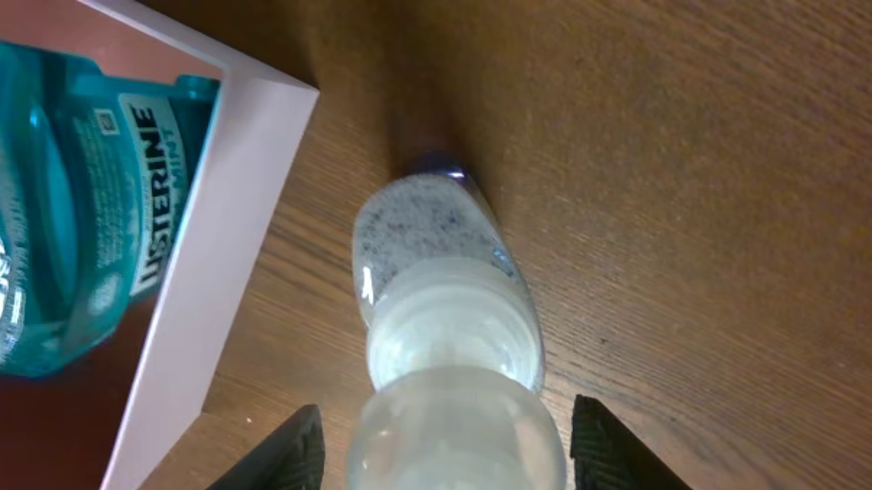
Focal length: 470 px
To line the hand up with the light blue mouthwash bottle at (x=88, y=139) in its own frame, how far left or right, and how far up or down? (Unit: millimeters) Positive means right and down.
[-77, -52]
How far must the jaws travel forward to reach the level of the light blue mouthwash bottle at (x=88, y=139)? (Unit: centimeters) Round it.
3
